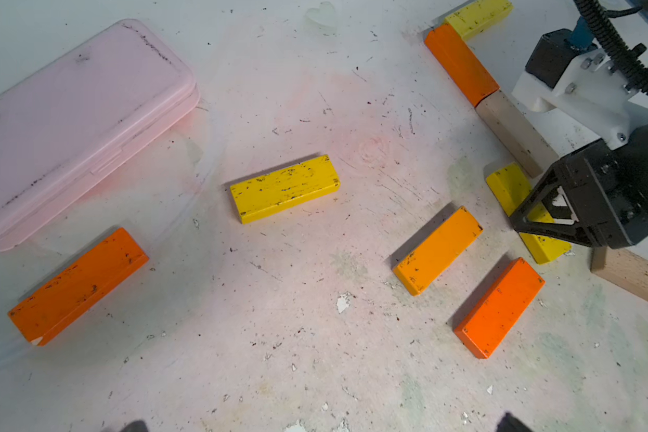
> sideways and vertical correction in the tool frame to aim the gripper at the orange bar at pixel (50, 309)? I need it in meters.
0.188 m left / 0.070 m down
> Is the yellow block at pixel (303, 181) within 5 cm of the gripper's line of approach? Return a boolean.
true
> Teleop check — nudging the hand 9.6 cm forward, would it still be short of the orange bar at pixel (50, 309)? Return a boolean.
true
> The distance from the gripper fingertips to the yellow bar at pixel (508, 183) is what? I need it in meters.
approx. 0.302 m
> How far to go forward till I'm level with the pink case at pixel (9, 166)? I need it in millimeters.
approx. 177 mm
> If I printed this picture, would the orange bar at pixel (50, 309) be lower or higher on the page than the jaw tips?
higher
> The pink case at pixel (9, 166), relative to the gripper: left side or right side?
left
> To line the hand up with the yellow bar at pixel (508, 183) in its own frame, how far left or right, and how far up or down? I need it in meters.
0.174 m right / 0.028 m down
